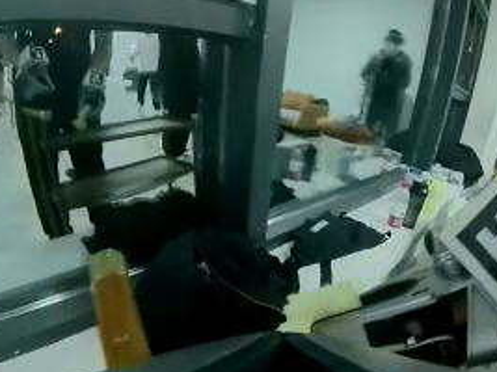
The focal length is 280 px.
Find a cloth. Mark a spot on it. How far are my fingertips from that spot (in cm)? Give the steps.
Where the fingertips would meet: at (296, 328), depth ≈ 11.0 cm
Cloth: at (315, 307), depth ≈ 21.8 cm
Ahead = object depth - fingertip depth = 21.8 - 11.0 = 10.8 cm
Right of the fingertips ≈ 2.3 cm
Down from the fingertips ≈ 3.5 cm
Straight-line distance = sqrt(ahead^2 + right^2 + down^2) = sqrt(10.8^2 + 2.3^2 + 3.5^2) = 11.6 cm
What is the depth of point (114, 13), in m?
0.36
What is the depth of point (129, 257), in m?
0.70
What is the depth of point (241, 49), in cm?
58.1
